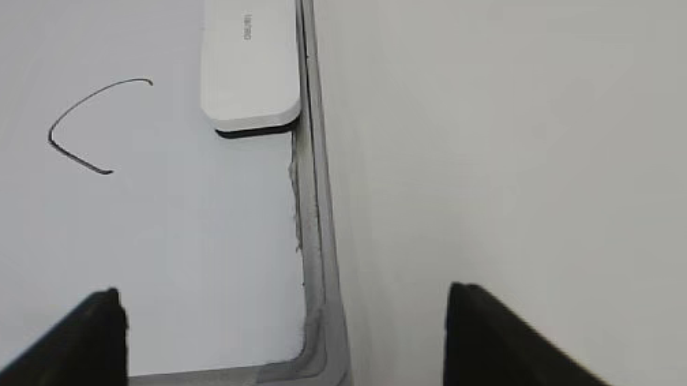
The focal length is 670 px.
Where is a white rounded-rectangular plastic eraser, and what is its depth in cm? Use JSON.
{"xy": [250, 72], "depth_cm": 42.5}
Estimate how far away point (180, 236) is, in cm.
38.2
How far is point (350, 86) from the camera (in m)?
0.442
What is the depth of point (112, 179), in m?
0.414
